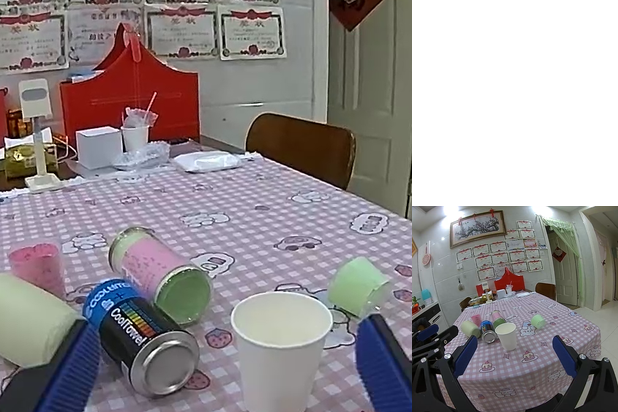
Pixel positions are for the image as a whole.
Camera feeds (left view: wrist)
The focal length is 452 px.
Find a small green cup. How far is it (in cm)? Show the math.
Location: (358, 283)
Edge pixels: (341, 312), (376, 267)
Apparent size = √((376 - 341)² + (312 - 267)²) = 57 px
Actual size ≈ 6.0 cm
Depth = focal length · actual size / apparent size = 452 · 6.0 / 57 = 47.6 cm
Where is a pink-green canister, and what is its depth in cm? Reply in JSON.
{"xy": [160, 265], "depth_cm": 45.1}
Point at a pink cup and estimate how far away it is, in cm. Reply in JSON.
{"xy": [37, 269], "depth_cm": 45.6}
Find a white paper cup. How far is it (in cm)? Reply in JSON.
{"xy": [281, 354], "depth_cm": 29.2}
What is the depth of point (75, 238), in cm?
67.2
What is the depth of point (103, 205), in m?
0.82
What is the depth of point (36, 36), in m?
1.28
